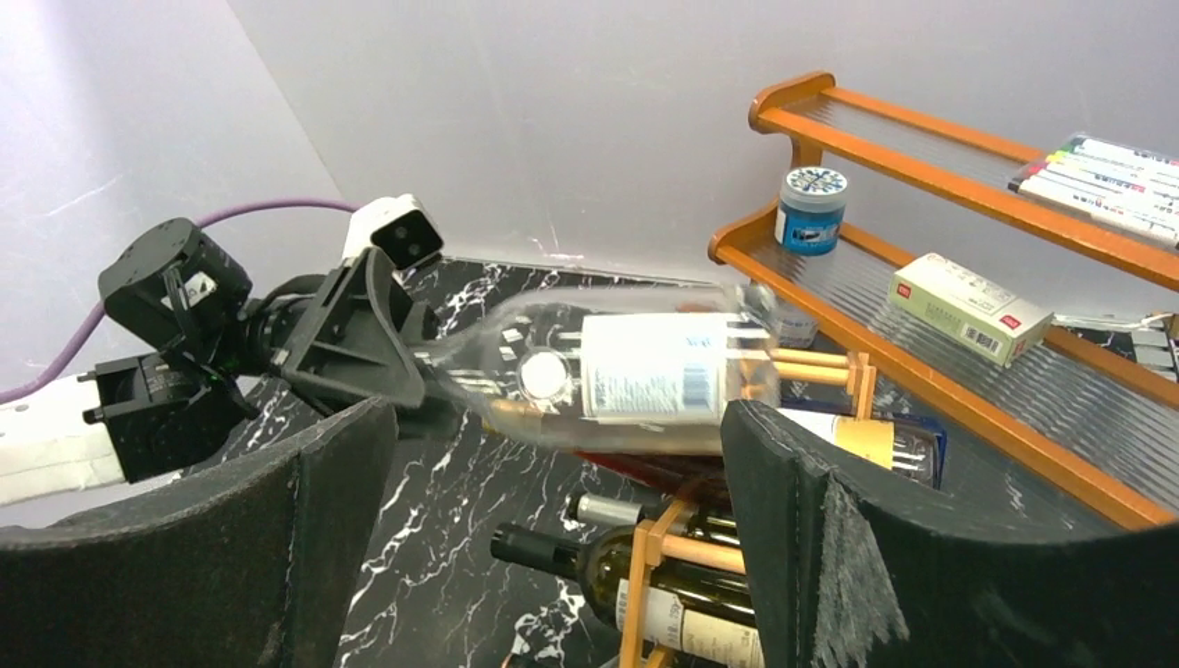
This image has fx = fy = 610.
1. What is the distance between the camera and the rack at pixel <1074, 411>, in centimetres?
I'd say 46.0 centimetres.
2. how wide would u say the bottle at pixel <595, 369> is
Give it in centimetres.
It measures about 8.4 centimetres.
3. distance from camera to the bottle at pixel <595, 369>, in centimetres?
The camera is 29.1 centimetres from the bottle at pixel <595, 369>.
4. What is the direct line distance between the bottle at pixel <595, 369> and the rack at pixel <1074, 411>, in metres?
The distance is about 0.410 metres.
